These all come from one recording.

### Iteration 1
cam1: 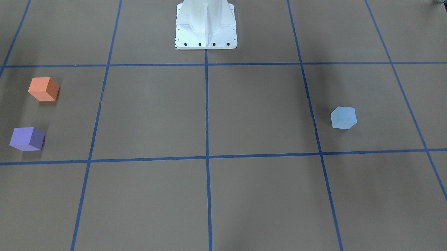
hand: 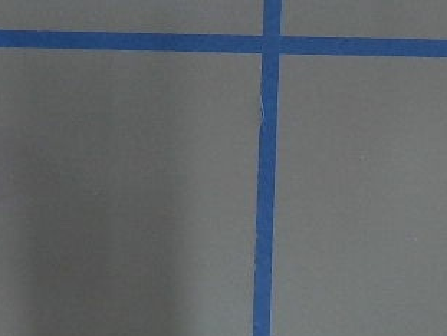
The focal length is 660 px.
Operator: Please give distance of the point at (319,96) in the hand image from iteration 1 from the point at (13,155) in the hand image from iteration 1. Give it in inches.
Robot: The distance is about 7.1 inches.
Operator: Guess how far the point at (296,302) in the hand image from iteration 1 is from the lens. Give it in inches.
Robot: Its depth is about 14.9 inches.

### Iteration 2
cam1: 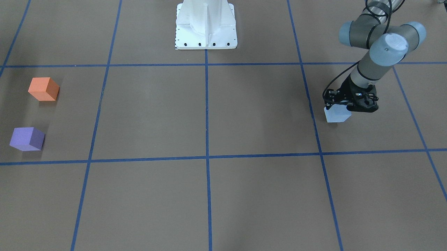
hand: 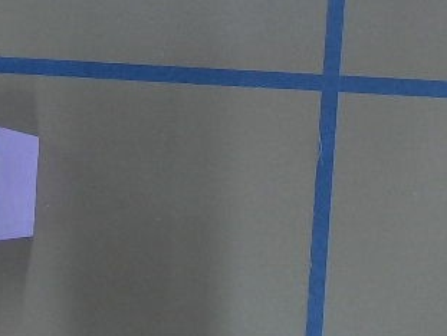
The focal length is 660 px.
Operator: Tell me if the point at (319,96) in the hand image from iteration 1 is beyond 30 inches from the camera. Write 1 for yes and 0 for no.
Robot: 0

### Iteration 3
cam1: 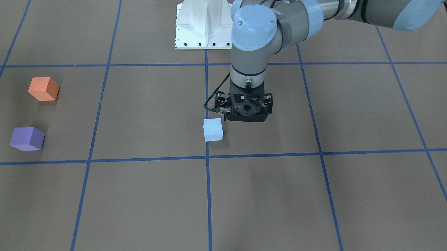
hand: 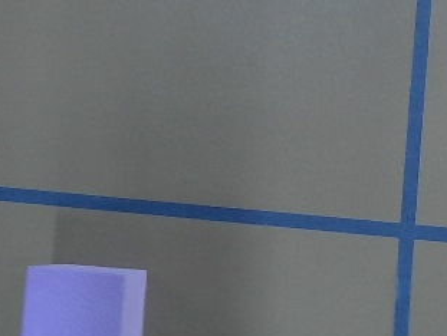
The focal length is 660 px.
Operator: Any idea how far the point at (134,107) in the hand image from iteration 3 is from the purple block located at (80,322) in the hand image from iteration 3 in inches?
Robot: Roughly 6.2 inches.
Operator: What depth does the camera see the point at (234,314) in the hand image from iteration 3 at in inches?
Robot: Around 18.0 inches.
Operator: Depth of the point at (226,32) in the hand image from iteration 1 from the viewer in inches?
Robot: Its depth is about 15.0 inches.
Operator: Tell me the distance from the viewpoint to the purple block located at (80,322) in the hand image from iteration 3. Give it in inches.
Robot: Around 15.9 inches.
